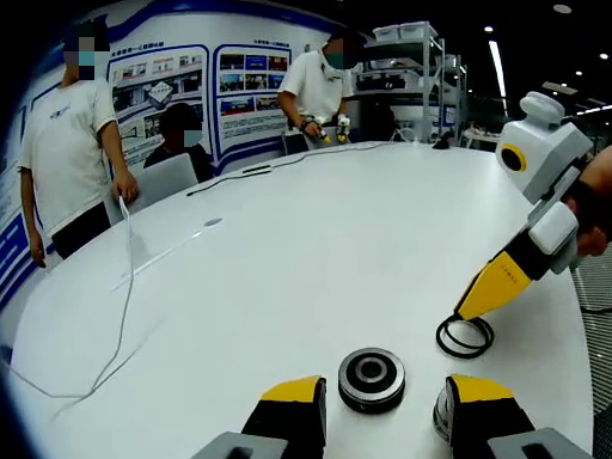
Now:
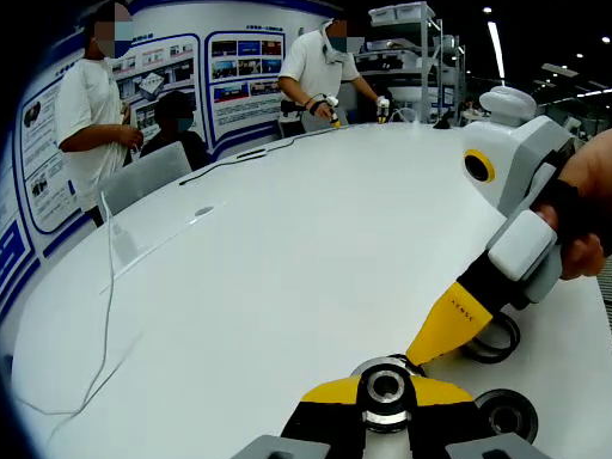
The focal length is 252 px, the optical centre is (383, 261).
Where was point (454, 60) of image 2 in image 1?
[456, 79]
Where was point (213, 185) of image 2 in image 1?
[220, 198]
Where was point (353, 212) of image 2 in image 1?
[351, 228]
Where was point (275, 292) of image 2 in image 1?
[280, 296]
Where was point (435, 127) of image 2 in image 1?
[434, 147]
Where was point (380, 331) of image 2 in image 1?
[370, 330]
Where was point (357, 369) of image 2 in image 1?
[347, 358]
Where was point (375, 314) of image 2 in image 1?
[367, 316]
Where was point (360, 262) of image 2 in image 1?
[355, 273]
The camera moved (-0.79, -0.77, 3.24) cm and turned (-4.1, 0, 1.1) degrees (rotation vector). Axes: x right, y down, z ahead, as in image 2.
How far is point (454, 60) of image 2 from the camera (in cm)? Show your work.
In image 1: (456, 79)
Lens distortion: too large to triangulate
Depth by eye ≈ 259.2 cm
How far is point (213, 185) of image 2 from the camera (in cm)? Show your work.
In image 1: (220, 198)
Lens distortion: too large to triangulate
Depth by eye ≈ 52.6 cm
